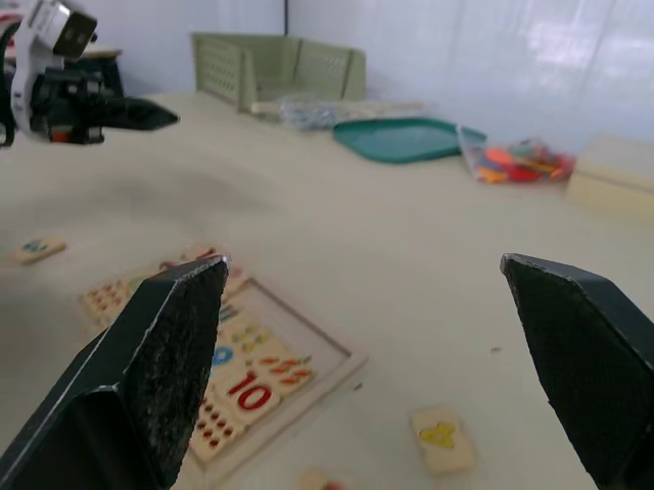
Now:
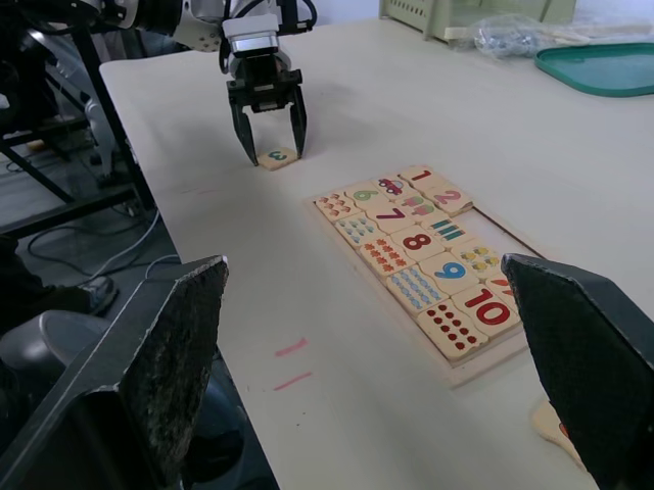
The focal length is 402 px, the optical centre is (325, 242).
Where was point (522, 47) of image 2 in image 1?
[321, 121]
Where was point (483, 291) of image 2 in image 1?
[248, 374]
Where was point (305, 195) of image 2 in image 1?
[69, 290]
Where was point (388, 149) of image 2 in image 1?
[179, 227]
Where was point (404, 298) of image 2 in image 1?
hidden
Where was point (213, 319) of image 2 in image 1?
on the gripper
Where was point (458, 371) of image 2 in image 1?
[211, 473]
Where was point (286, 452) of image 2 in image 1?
out of view
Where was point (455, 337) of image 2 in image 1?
[210, 434]
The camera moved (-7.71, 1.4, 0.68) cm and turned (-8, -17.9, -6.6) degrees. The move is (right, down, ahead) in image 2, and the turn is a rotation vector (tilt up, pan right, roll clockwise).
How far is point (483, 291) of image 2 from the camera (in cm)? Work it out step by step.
Match in image 1: (248, 374)
Lens distortion: small
With the camera's turn undone = (248, 374) rotated by (8, 17.9, 6.6) degrees = (364, 310)
Disparity in x = 364 - 483 = -119 px
Pixels from centre = 364 - 325 = 39 px
Depth = (focal length * move right - pixels from centre * move ahead) / disparity = (402 * (-7.71) - 39 * 0.68) / (-119) = (-3099.42 - 26.52) / (-119) = -3125.94 / (-119) = 26.3 cm
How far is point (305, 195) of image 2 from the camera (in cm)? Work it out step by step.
Match in image 1: (69, 290)
Lens distortion: small
With the camera's turn undone = (69, 290) rotated by (8, 17.9, 6.6) degrees = (220, 212)
Disparity in x = 220 - 305 = -85 px
Pixels from centre = 220 - 325 = -105 px
Depth = (focal length * move right - pixels from centre * move ahead) / disparity = (402 * (-7.71) - (-105) * 0.68) / (-85) = (-3099.42 - (-71.4)) / (-85) = -3028.02 / (-85) = 35.6 cm
